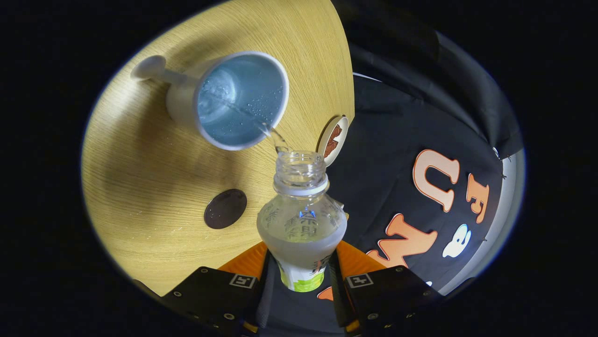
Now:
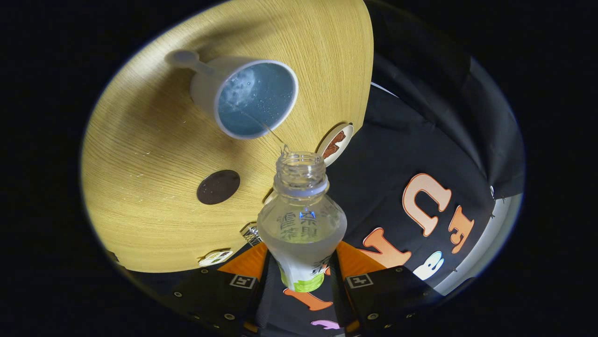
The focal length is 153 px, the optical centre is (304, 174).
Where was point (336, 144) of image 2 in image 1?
[335, 139]
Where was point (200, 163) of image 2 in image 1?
[199, 188]
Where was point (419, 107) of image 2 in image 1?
[404, 87]
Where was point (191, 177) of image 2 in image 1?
[194, 205]
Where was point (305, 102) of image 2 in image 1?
[295, 102]
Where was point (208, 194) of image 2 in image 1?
[216, 218]
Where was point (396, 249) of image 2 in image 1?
[421, 231]
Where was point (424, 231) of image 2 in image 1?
[443, 207]
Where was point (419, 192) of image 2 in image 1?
[428, 168]
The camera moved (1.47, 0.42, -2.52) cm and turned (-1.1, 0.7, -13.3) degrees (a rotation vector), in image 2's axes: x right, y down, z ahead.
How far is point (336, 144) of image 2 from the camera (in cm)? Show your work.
In image 1: (335, 139)
Lens distortion: too large to triangulate
Estimated depth ≈ 57.5 cm
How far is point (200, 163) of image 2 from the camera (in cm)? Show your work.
In image 1: (199, 188)
Lens distortion: too large to triangulate
Estimated depth ≈ 21.9 cm
